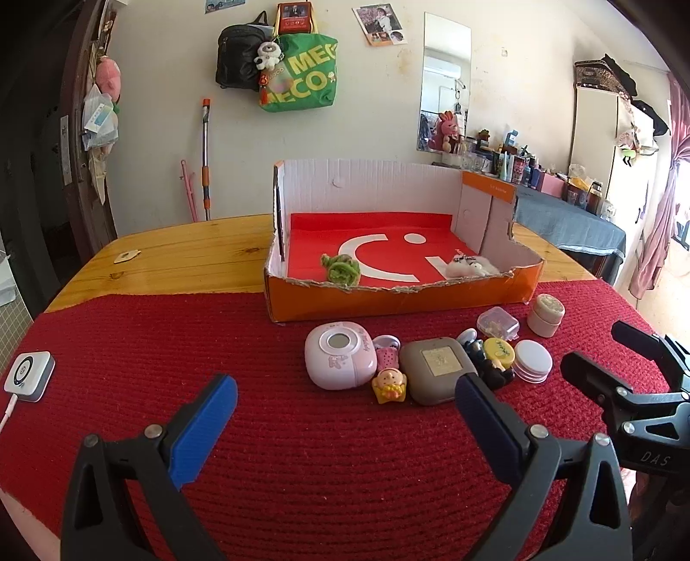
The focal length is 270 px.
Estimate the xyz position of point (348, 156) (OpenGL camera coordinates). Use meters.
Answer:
(0.013, 0.707, -1.175)

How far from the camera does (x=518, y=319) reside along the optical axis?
227 millimetres

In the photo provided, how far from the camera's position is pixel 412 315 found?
23.0 centimetres

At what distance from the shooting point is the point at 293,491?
0.108 meters

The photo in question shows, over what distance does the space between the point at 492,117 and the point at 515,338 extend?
1.574 m

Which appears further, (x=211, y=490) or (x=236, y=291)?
(x=236, y=291)

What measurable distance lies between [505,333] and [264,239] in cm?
33.1

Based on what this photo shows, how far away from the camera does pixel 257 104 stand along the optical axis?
3.074 feet

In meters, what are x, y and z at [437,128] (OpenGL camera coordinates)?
(0.488, 0.905, -1.126)

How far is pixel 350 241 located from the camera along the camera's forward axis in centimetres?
35.2

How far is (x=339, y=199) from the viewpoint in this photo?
14.24 inches

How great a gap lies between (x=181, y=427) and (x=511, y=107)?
186.7 centimetres

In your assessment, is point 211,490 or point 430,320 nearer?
point 211,490

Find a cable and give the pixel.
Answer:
[8, 411]

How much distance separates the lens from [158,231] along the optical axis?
42.1 centimetres

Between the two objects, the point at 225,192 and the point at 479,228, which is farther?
the point at 225,192

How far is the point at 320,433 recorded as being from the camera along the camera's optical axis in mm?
138

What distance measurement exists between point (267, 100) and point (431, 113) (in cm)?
82.3
